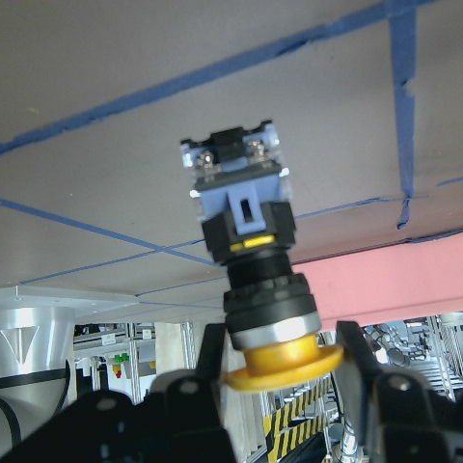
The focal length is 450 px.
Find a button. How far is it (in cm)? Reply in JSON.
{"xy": [247, 260], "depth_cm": 12.9}
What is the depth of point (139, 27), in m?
0.15
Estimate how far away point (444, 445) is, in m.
0.08
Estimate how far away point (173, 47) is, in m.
0.16
